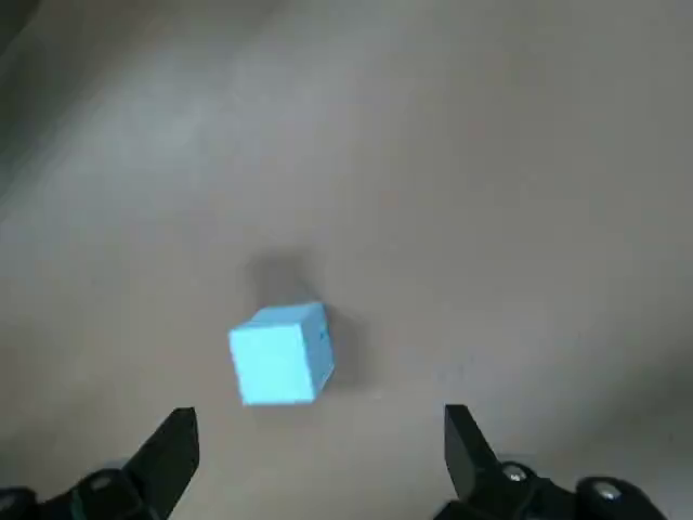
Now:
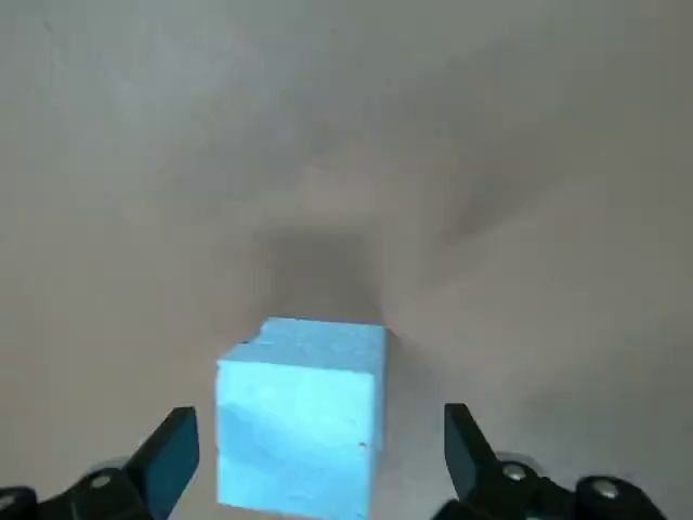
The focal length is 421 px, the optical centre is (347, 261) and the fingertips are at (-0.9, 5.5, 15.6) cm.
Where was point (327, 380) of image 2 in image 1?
[281, 330]
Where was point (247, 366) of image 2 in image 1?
[244, 332]
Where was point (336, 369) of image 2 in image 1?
[285, 325]
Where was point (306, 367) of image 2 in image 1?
[272, 327]
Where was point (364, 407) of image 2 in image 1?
[301, 340]
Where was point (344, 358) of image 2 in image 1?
[291, 318]
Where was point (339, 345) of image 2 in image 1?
[293, 314]
